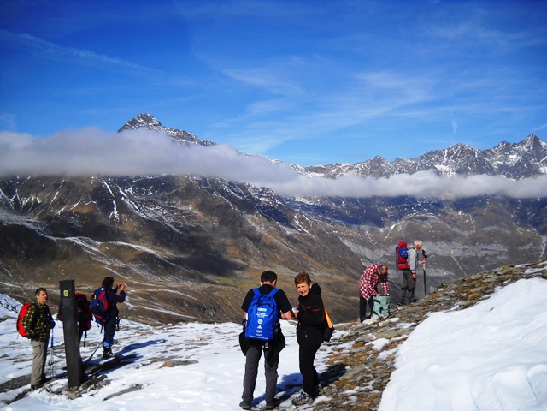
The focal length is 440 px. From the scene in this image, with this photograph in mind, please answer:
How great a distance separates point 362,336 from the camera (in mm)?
16188

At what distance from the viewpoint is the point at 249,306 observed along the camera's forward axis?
1090cm

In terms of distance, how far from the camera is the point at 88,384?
14117 mm

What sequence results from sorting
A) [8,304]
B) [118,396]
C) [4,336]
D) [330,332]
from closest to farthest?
1. [330,332]
2. [118,396]
3. [4,336]
4. [8,304]

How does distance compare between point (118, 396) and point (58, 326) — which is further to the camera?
point (58, 326)

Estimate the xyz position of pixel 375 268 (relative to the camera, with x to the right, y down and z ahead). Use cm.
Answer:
(460, 283, 1959)

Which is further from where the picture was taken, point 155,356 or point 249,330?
point 155,356

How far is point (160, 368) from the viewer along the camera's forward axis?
50.8ft

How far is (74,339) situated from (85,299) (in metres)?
2.46

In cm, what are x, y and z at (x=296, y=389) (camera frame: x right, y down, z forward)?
(64, 517, 1227)

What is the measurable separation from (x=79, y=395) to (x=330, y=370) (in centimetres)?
791

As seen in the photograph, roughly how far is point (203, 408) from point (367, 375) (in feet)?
14.6

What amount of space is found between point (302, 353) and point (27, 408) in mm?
8320

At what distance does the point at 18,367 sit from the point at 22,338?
7.65m

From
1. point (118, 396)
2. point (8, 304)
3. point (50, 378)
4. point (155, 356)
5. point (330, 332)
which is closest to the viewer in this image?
point (330, 332)

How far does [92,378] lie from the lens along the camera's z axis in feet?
47.6

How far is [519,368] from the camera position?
7.41m

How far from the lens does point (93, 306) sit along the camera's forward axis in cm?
1825

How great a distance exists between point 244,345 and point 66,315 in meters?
6.96

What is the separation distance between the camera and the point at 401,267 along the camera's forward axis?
2166cm

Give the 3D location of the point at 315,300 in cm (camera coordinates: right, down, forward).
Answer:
(105, 234, 1076)

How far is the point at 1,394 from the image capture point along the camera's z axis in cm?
1409

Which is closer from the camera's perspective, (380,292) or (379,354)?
(379,354)
